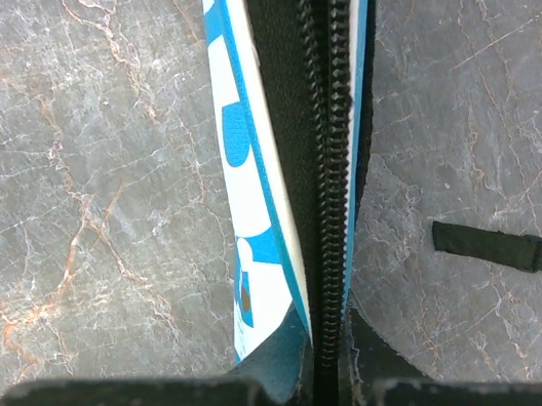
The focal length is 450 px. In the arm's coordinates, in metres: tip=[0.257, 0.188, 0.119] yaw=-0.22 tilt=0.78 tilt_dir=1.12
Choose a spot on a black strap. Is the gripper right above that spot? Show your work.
Black strap: pixel (527, 253)
Going straight down, the gripper lands at: (288, 252)
Error right in the image ≈ 0.154 m
Error up in the image ≈ -0.005 m
Image right, in the arm's axes = (cos(yaw), sin(yaw)) = (cos(-0.22), sin(-0.22)) = (0.976, -0.218)
Image up, in the arm's axes = (-sin(yaw), cos(yaw)) = (0.218, 0.976)
Move = error right · image right + error up · image up = 0.154 · (0.976, -0.218) + (-0.005) · (0.218, 0.976) = (0.149, -0.038) m
Target = tip + move = (0.257, 0.188) + (0.149, -0.038) = (0.406, 0.150) m
Distance to move = √(0.149² + (-0.038)²) = 0.154 m
Lined up (within 0.02 m)? 0.154 ≥ 0.02, so no
